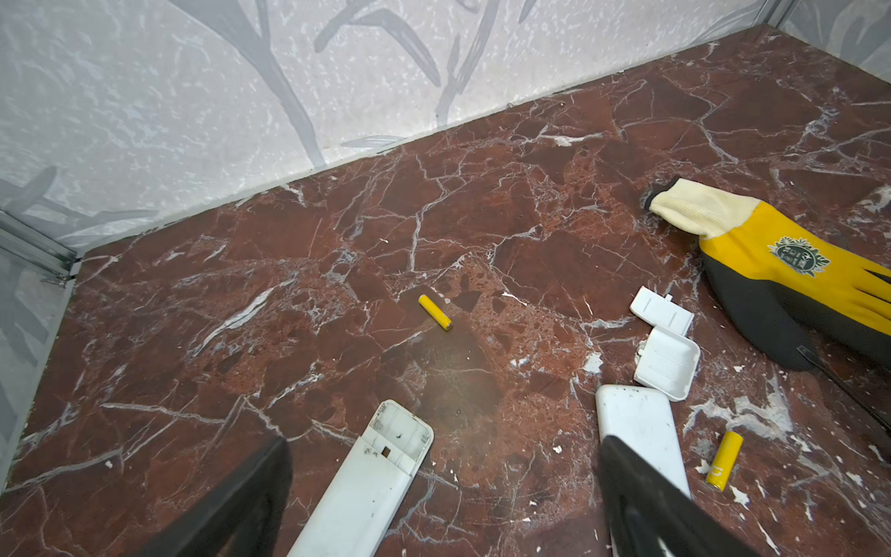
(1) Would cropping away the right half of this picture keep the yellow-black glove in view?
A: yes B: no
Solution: B
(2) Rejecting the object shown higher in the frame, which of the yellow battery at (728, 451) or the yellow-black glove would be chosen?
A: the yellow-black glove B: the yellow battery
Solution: B
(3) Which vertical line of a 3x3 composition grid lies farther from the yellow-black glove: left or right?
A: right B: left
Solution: B
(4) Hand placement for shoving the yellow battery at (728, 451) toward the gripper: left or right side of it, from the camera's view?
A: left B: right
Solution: B
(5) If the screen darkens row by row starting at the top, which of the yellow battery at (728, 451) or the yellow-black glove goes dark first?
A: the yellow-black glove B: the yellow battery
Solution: A
